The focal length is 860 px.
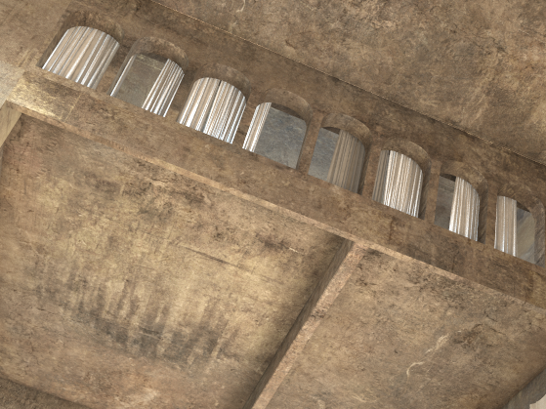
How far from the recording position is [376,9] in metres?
11.4

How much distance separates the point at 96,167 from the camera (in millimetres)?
11325

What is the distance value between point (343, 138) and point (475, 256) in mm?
2532

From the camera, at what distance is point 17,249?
12878 mm

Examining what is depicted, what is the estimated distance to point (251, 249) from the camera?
11.8 m

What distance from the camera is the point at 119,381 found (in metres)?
14.9

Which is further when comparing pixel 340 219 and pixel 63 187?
pixel 63 187

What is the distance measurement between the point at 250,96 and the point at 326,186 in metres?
1.66

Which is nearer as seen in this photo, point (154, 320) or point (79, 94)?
point (79, 94)

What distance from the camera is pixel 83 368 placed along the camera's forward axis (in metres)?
14.8

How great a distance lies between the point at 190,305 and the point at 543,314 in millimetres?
5207

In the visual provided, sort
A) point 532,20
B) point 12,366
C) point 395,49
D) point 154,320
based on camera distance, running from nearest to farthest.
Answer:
point 532,20, point 395,49, point 154,320, point 12,366

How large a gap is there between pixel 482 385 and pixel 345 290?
283 centimetres

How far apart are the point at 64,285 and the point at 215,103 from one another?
3893 mm

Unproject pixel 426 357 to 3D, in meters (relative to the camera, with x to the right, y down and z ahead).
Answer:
(2.31, 2.31, 12.69)

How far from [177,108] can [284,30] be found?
2.09 meters

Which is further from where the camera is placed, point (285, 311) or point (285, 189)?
point (285, 311)

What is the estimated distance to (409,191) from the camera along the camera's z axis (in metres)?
11.7

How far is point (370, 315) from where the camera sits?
40.2 ft

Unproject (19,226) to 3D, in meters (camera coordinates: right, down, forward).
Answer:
(-3.63, 0.34, 12.50)

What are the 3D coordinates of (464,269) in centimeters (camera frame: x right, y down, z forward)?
(239, 82, 1059)

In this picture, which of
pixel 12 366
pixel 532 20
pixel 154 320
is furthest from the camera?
pixel 12 366

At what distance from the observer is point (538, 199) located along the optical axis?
11985 millimetres
